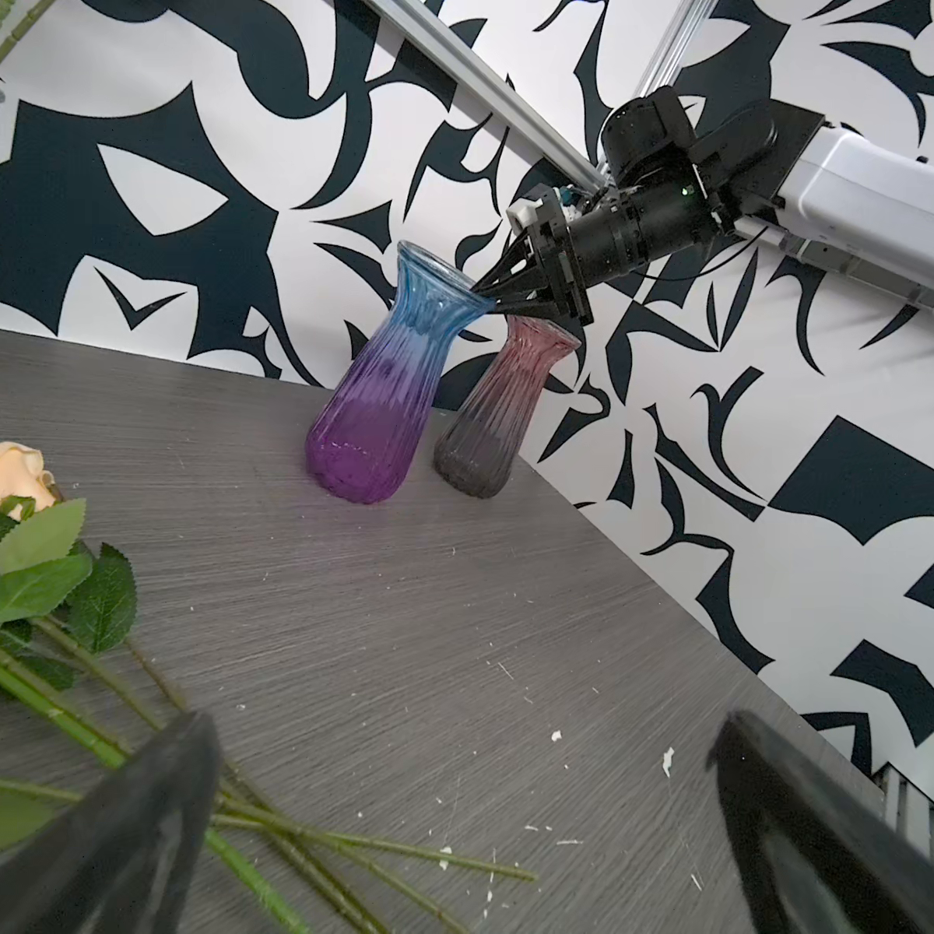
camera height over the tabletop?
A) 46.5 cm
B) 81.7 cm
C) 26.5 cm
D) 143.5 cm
C) 26.5 cm
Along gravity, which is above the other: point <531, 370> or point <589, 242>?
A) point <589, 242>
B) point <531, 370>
A) point <589, 242>
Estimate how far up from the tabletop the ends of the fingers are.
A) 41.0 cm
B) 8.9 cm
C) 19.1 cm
C) 19.1 cm
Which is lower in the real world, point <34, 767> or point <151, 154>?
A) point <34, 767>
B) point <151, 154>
A) point <34, 767>
